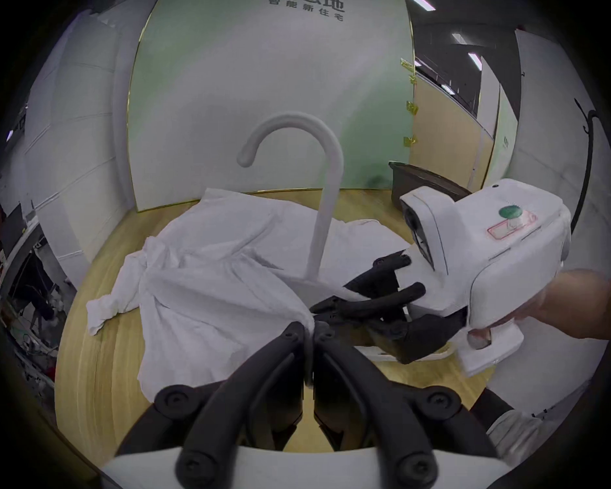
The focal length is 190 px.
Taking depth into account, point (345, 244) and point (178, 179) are 52 cm apart.
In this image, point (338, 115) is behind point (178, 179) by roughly 10 cm.
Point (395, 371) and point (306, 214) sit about 39 cm from each other.
